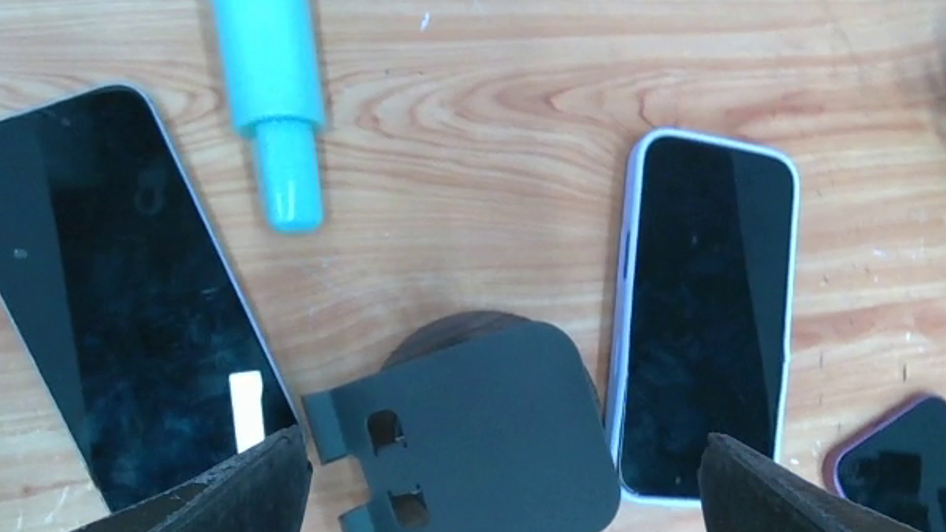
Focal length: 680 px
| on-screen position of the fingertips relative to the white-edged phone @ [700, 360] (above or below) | below |
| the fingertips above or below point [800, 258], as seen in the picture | below |
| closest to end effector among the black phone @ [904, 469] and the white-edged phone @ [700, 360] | the white-edged phone |
